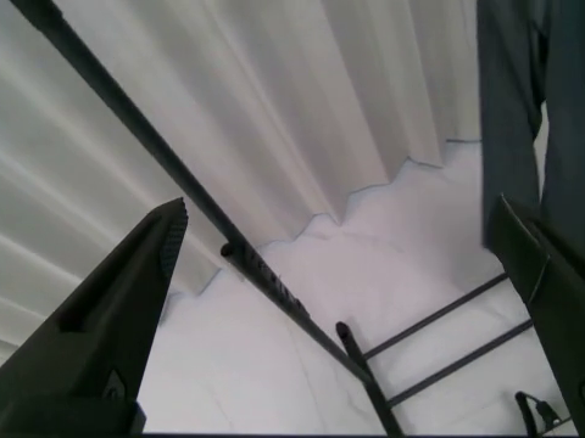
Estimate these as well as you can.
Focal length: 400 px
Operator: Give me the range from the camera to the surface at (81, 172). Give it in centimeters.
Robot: 106.0 centimeters
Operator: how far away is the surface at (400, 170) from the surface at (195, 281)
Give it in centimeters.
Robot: 85.4 centimeters
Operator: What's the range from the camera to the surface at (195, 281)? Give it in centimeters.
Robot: 146.6 centimeters
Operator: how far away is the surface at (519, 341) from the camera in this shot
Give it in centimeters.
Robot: 98.1 centimeters
